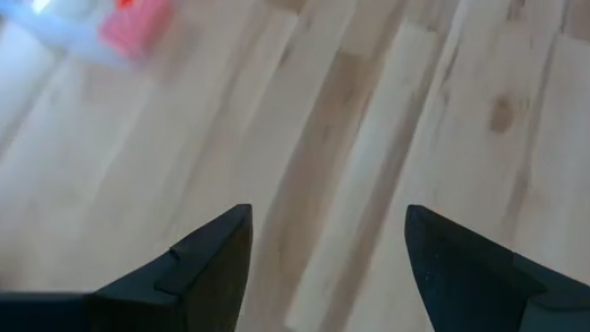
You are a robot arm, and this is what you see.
<question>Which is closer: the point at (426,294), the point at (69,32)?</question>
<answer>the point at (426,294)</answer>
<question>Which is closer: the point at (113,263), the point at (169,27)?</question>
<answer>the point at (113,263)</answer>
<question>Which is closer: the point at (232,320), the point at (293,189)?</question>
<answer>the point at (232,320)</answer>
